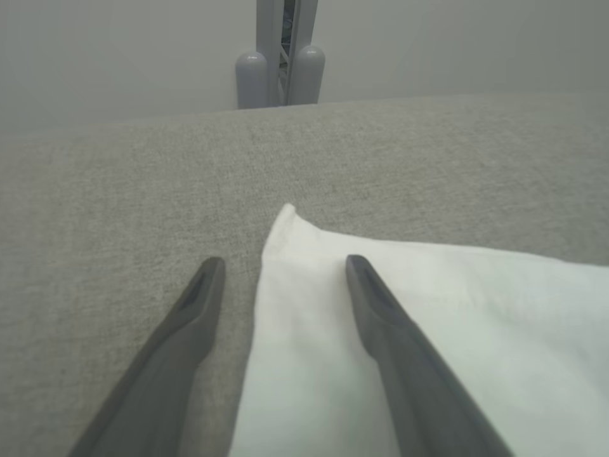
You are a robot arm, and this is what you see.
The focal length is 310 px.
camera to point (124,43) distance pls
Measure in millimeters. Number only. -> 337
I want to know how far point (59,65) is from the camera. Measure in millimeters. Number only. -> 333
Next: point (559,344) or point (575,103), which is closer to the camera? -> point (559,344)
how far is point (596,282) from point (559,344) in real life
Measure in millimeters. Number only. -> 33
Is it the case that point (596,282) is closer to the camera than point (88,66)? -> yep
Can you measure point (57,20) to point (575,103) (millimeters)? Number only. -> 454
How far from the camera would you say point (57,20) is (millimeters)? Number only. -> 298
